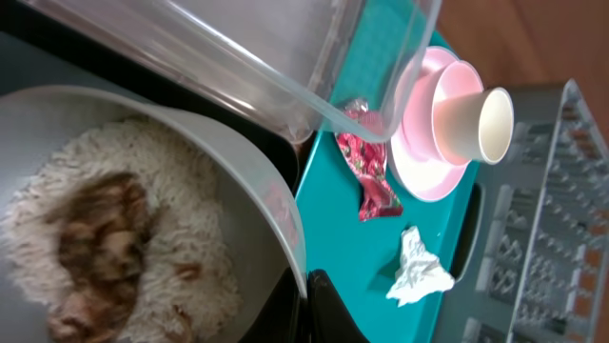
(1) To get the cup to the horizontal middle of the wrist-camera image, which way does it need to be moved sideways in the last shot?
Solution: left
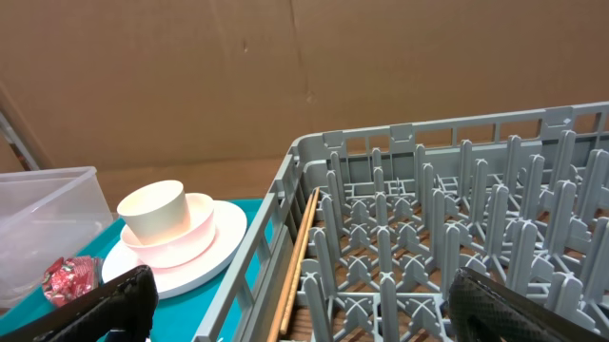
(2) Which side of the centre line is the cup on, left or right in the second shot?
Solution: left
